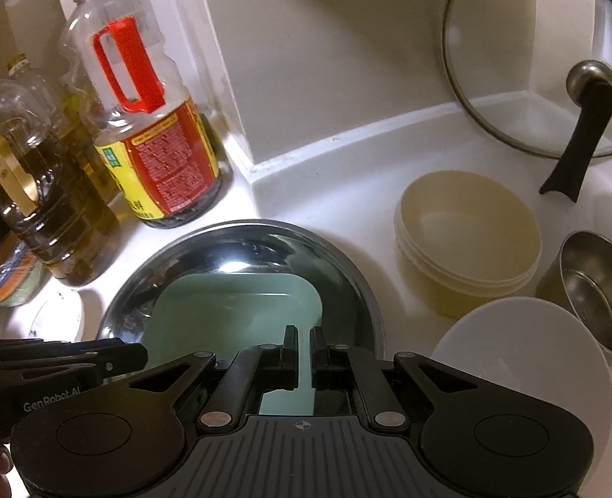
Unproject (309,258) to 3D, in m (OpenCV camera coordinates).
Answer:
(0.003, 0.007, 0.216)

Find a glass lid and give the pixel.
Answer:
(521,67)

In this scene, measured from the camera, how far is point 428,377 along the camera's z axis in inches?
3.00

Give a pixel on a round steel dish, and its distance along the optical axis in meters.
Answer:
(244,246), 0.238 meters

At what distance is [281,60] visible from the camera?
198mm

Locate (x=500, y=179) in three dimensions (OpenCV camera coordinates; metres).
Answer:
(0.224, -0.083, 0.287)

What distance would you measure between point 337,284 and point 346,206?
110 millimetres

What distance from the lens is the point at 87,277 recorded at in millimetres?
274

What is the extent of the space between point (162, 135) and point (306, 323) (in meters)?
0.20

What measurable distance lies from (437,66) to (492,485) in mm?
344

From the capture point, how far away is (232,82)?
0.19m

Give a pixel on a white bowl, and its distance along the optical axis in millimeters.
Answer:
(521, 364), 126 millimeters

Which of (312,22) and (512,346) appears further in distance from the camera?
(312,22)

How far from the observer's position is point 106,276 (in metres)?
0.28

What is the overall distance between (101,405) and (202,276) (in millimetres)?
189

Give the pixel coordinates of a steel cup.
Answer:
(589, 288)

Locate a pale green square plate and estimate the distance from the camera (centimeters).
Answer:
(232, 305), 22.6 centimeters

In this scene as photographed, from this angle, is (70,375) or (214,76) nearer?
(70,375)

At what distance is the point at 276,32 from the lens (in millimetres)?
180

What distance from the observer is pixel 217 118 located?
33.9 centimetres

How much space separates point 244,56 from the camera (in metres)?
0.18

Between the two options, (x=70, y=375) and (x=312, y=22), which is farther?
(x=312, y=22)
